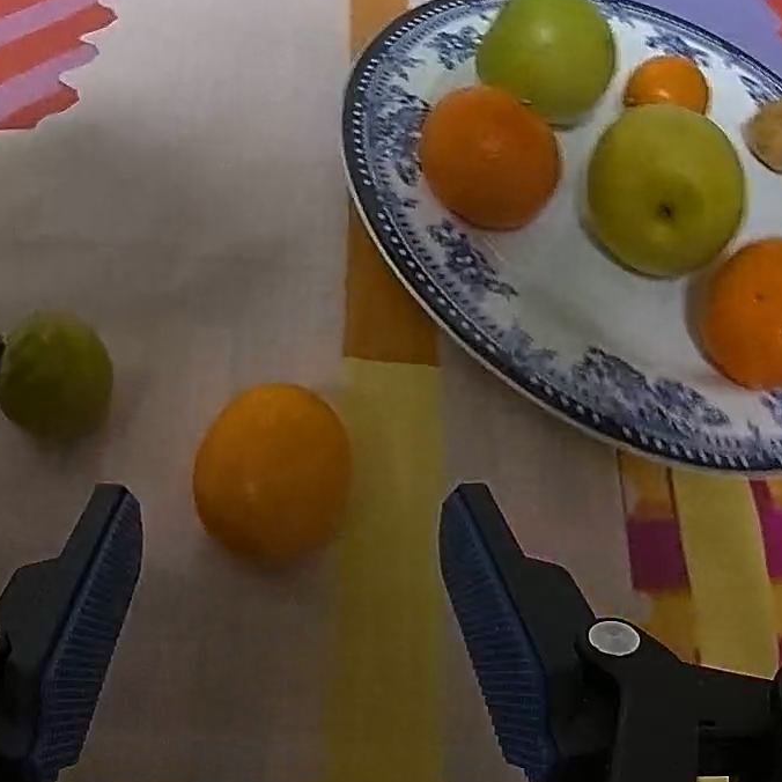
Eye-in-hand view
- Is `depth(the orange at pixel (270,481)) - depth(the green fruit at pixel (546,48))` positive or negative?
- Negative
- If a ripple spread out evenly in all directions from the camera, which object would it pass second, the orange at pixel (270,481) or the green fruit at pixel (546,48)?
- The green fruit
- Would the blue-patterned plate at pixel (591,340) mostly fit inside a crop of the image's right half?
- Yes
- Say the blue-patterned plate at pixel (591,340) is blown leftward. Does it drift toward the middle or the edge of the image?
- The middle
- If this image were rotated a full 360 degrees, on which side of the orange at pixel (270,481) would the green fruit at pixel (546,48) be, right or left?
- Right
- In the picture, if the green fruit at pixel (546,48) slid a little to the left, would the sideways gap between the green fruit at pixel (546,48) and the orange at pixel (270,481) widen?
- No
